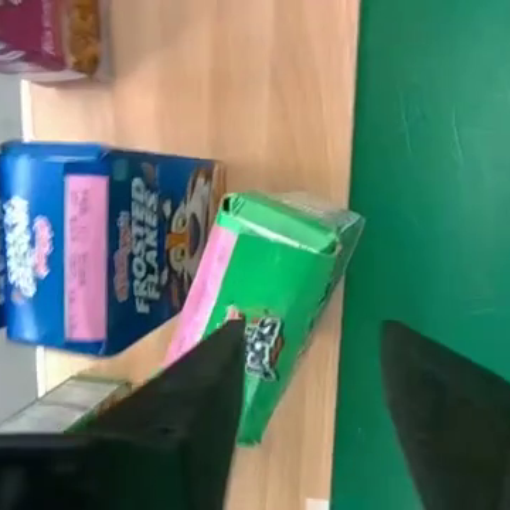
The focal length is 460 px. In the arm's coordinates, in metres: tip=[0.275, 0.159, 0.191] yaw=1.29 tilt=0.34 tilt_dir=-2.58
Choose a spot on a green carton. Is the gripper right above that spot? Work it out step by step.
Green carton: at (282, 240)
Spot straight below the gripper: (332, 308)
Gap right in the image ~ -0.012 m
Gap up in the image ~ 0.021 m
Image right, in the arm's axes = (cos(yaw), sin(yaw)) = (cos(1.29), sin(1.29)) = (0.277, 0.961)
Image up, in the arm's axes = (-sin(yaw), cos(yaw)) = (-0.961, 0.277)
Move = gap right * image right + gap up * image up = -0.012 * (0.277, 0.961) + 0.021 * (-0.961, 0.277) = (-0.024, -0.006) m
New position = tip + move = (0.275, 0.159) + (-0.024, -0.006) = (0.251, 0.153) m
Distance to move = sqrt((-0.024)**2 + (-0.006)**2) = 0.025 m
Lined up (within 0.02 m)? 0.025 >= 0.02, so no
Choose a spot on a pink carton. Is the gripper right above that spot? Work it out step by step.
Pink carton: at (27, 37)
Spot straight below the gripper: (332, 308)
Gap right in the image ~ -0.138 m
Gap up in the image ~ 0.105 m
Image right, in the arm's axes = (cos(yaw), sin(yaw)) = (cos(1.29), sin(1.29)) = (0.277, 0.961)
Image up, in the arm's axes = (-sin(yaw), cos(yaw)) = (-0.961, 0.277)
Move = gap right * image right + gap up * image up = -0.138 * (0.277, 0.961) + 0.105 * (-0.961, 0.277) = (-0.139, -0.104) m
New position = tip + move = (0.275, 0.159) + (-0.139, -0.104) = (0.136, 0.055) m
Distance to move = sqrt((-0.139)**2 + (-0.104)**2) = 0.174 m
Lined up (within 0.02 m)? 0.174 >= 0.02, so no
